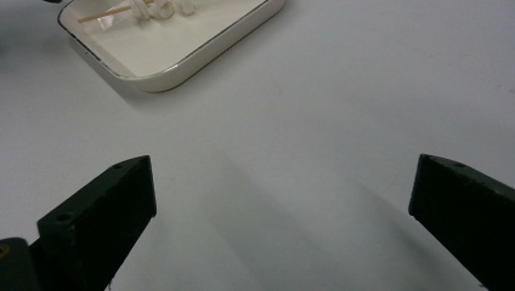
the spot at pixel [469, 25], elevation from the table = 0 centimetres
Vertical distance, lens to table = 11 centimetres
